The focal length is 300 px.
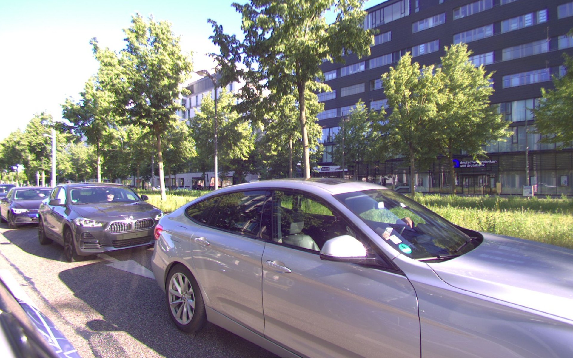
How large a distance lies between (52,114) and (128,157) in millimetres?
10523

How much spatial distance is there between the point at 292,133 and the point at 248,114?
40.9 ft

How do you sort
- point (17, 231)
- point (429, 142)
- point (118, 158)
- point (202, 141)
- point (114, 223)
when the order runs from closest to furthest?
point (114, 223) → point (17, 231) → point (429, 142) → point (202, 141) → point (118, 158)

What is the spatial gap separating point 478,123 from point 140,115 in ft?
83.2

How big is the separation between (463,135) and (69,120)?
105 ft

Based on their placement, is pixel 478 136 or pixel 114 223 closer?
pixel 114 223

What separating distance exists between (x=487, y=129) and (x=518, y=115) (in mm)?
13511

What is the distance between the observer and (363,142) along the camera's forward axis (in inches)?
1247

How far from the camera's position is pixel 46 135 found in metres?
32.8

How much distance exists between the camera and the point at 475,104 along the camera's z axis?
2558 cm

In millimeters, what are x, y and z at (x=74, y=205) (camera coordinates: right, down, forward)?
(-4275, 552, 6134)

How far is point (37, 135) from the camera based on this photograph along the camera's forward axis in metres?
36.3

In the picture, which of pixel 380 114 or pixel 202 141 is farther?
pixel 202 141

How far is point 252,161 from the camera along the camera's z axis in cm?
4630

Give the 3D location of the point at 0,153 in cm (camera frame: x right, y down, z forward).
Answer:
(-4487, -380, 4738)

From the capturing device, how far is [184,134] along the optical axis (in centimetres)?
3164

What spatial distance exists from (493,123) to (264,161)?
83.9 feet

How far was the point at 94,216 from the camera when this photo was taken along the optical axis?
558 centimetres

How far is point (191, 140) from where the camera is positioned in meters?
38.4

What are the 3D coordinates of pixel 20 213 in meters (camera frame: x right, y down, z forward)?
(-8.86, 1.16, 10.10)

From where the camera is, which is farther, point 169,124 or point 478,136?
point 478,136

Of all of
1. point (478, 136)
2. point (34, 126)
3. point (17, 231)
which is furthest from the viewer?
point (34, 126)

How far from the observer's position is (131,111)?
16236mm
